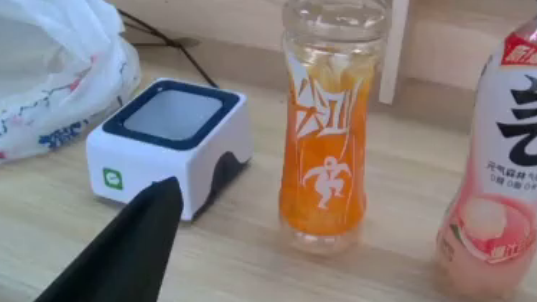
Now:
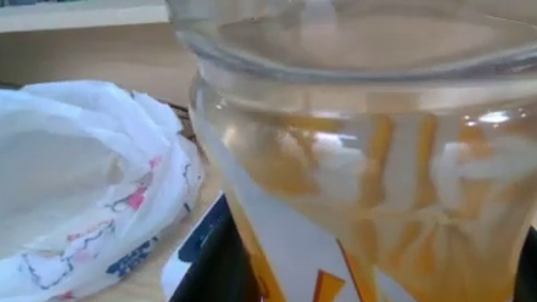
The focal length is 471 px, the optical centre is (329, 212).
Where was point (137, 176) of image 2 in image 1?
[76, 69]
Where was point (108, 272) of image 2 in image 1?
[39, 142]
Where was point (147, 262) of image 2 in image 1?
[77, 140]
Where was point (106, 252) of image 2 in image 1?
[40, 122]
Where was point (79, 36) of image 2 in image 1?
out of view
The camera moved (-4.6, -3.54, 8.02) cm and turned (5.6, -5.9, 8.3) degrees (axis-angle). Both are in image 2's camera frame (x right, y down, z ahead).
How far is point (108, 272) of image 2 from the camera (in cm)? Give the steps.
Match in image 1: (39, 142)
Lens distortion: small
Corrected for the turn = (39, 142) rotated by (-5.6, 5.9, -8.3) degrees = (100, 227)
Parallax in y = 227 - 272 = -45 px
Pixels from centre = 227 - 212 = 15 px
Depth = (focal length × move down - pixels from centre × move ahead) / parallax = (471 × (-3.54) - 15 × 8.02) / (-45) = (-1667.34 - 120.3) / (-45) = -1787.64 / (-45) = 39.7 cm
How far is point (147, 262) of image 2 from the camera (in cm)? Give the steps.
Match in image 1: (77, 140)
Lens distortion: small
Corrected for the turn = (77, 140) rotated by (-5.6, 5.9, -8.3) degrees = (134, 220)
Parallax in y = 220 - 262 = -42 px
Pixels from centre = 220 - 212 = 8 px
Depth = (focal length × move down - pixels from centre × move ahead) / parallax = (471 × (-3.54) - 8 × 8.02) / (-42) = (-1667.34 - 64.16) / (-42) = -1731.5 / (-42) = 41.2 cm
